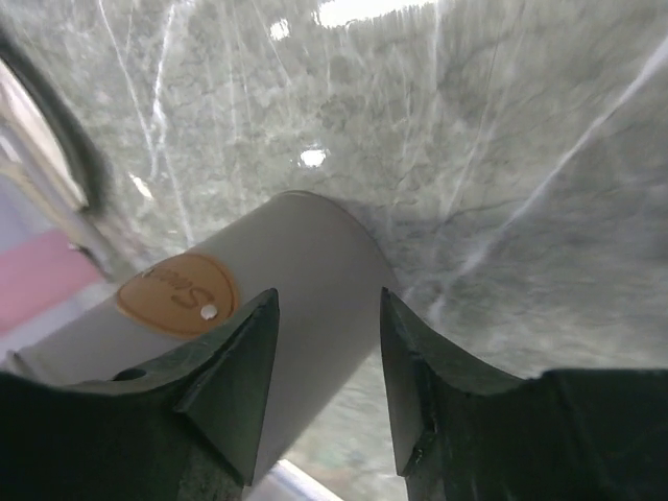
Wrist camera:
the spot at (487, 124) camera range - 13.9cm
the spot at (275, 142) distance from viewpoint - 21.3cm
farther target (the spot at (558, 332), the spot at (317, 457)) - The spot at (317, 457)
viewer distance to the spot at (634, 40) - 10.5cm
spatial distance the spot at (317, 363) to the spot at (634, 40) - 14.9cm
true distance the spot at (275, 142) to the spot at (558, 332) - 15.9cm
